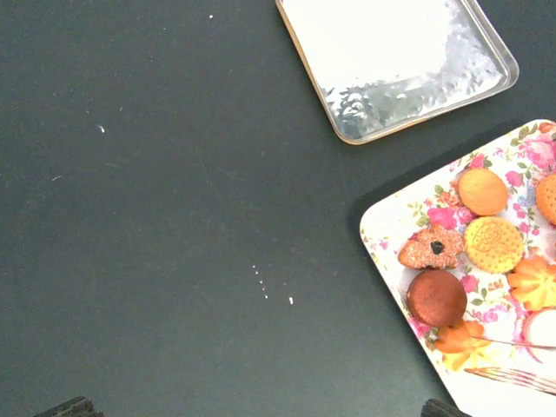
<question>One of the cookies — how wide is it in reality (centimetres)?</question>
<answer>My estimate is 4.9cm.</answer>
